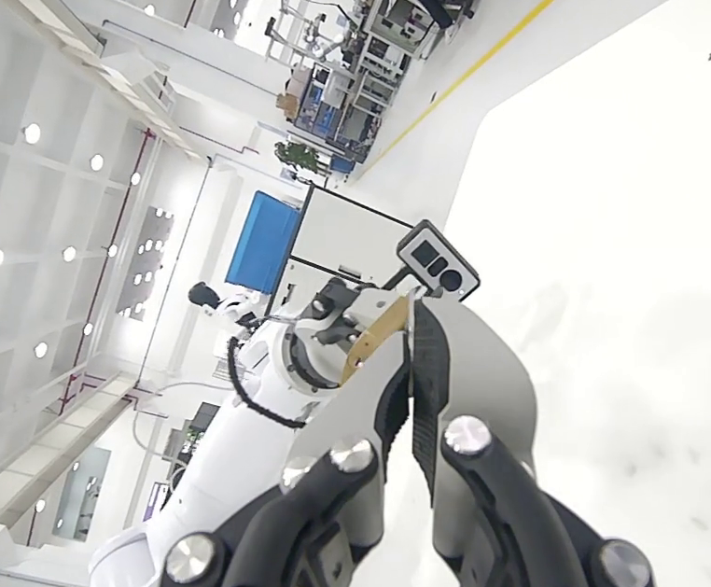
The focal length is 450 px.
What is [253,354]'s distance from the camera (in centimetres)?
38.4

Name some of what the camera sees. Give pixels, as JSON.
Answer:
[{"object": "padlock", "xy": [370, 342]}]

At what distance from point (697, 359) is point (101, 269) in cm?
620.3

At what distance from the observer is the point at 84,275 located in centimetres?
539.5

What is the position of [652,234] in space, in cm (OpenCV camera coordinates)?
(19.1, -3.8, 27.4)

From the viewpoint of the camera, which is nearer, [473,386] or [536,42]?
[473,386]

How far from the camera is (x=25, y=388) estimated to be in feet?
15.603

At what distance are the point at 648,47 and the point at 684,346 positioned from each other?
0.252m

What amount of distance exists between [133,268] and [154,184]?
1066 mm

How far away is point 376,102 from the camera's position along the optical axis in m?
5.283

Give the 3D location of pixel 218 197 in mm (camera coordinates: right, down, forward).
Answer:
(-1670, -1196, 5803)

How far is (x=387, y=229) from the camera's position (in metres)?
2.233

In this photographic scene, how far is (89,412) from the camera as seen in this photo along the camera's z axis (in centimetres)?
530.5

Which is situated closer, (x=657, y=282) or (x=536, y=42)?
(x=657, y=282)

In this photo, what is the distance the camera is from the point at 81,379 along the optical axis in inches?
215.34

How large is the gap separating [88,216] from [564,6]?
4.960 m

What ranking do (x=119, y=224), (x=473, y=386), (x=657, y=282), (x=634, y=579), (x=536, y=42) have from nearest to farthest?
(x=634, y=579) → (x=473, y=386) → (x=657, y=282) → (x=536, y=42) → (x=119, y=224)

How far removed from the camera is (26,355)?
15.303 feet
